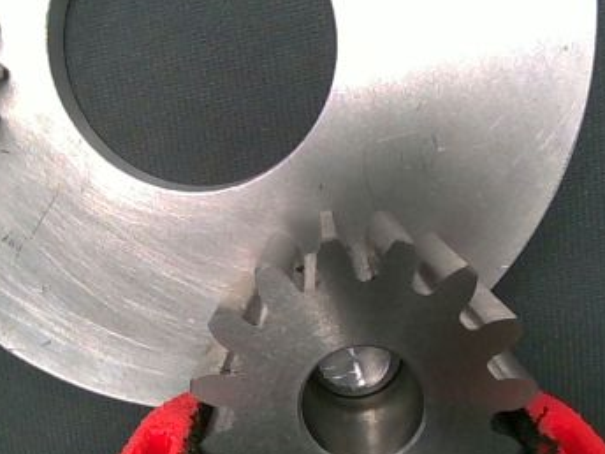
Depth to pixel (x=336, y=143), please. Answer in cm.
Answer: About 12 cm.
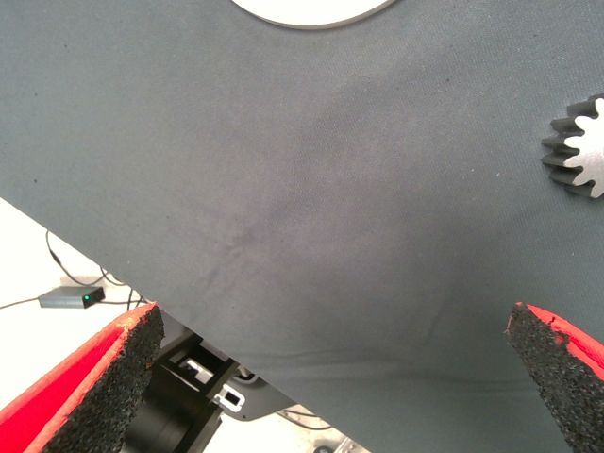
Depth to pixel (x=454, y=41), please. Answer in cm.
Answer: About 16 cm.
